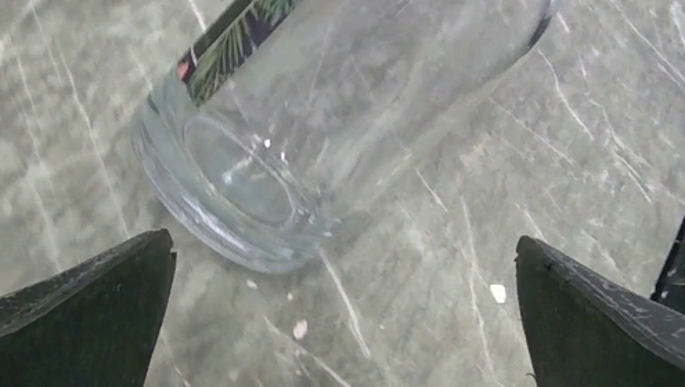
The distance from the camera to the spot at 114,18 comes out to thirty-one centimetres.
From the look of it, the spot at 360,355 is twenty-six centimetres from the camera.
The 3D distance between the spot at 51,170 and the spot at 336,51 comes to fifteen centimetres.
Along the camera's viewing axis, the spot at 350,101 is twenty centimetres out.
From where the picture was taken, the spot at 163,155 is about twenty-two centimetres away.
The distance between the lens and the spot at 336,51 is nineteen centimetres.
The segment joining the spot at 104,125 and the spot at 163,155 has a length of eight centimetres.
